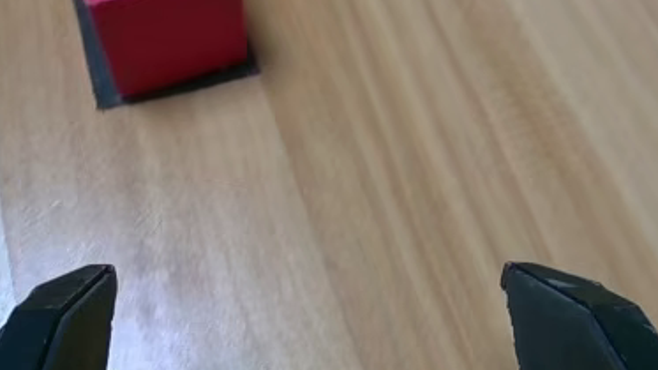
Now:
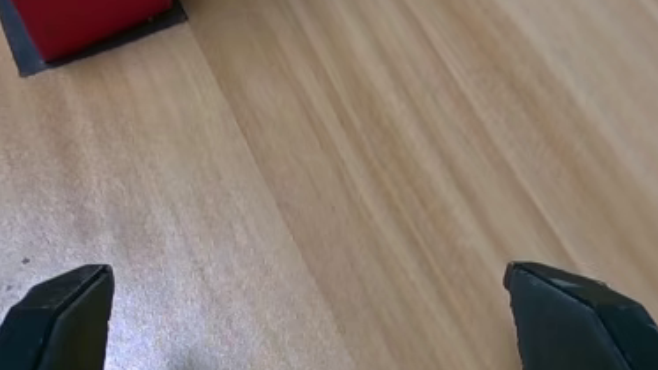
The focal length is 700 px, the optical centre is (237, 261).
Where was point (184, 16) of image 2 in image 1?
[256, 70]
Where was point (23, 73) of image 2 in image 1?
[101, 106]
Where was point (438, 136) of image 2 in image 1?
[484, 215]
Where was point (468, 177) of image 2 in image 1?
[508, 258]
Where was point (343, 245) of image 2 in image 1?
[381, 310]
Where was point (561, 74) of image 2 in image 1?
[610, 168]
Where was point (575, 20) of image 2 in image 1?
[631, 116]
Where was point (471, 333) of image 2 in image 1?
out of view
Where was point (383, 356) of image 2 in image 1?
out of view
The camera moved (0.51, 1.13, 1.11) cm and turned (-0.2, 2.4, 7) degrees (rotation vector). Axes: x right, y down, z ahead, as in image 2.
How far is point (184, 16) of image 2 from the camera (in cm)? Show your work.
In image 1: (256, 70)
Lens distortion: small
With the camera's turn undone = (256, 70) rotated by (0.2, -2.4, -7) degrees = (203, 68)
Parallax in y = 68 − 16 = 52 px
Pixels from centre = 68 − 261 = -193 px
Depth = (focal length × move down − pixels from centre × move ahead) / parallax = (700 × 1.13 − (-193) × 1.11) / 52 = (791 − (-214.23)) / 52 = 1005.23 / 52 = 19.3 cm
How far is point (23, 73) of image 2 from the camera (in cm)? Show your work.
In image 1: (101, 106)
Lens distortion: small
With the camera's turn undone = (101, 106) rotated by (0.2, -2.4, -7) degrees = (52, 122)
Parallax in y = 122 − 73 = 49 px
Pixels from centre = 122 − 261 = -139 px
Depth = (focal length × move down − pixels from centre × move ahead) / parallax = (700 × 1.13 − (-139) × 1.11) / 49 = (791 − (-154.29)) / 49 = 945.29 / 49 = 19.3 cm
